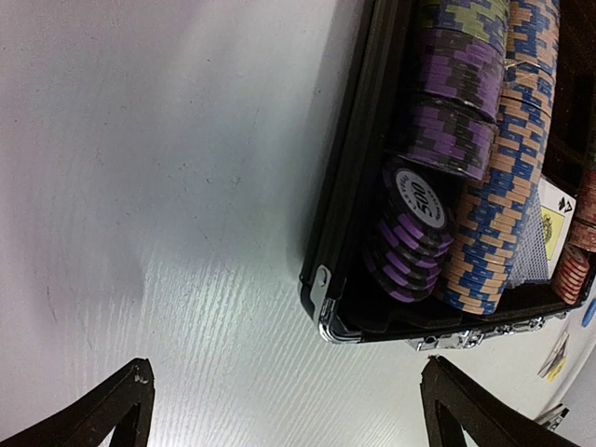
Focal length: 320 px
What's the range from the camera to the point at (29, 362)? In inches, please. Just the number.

4.2

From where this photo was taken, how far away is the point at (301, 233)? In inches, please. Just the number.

5.1

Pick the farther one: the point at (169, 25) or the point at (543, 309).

point at (543, 309)

